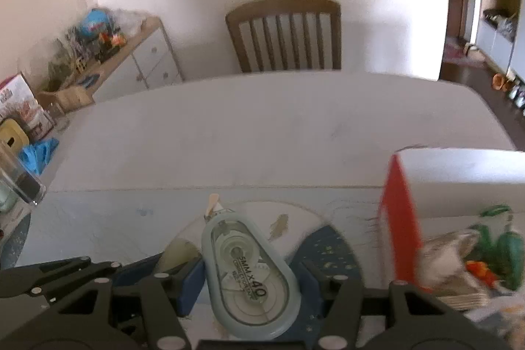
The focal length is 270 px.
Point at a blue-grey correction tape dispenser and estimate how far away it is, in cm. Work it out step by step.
Pixel: (253, 287)
Endpoints: (209, 294), (271, 244)
Size in pixels = sqrt((271 - 209)^2 + (294 - 244)^2) = 80 px
True size ≈ 4.2 cm
Distance = focal length * true size / size in pixels = 270 * 4.2 / 80 = 14.2 cm
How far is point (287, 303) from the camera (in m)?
0.125
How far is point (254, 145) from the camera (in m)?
0.409
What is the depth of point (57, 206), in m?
0.439
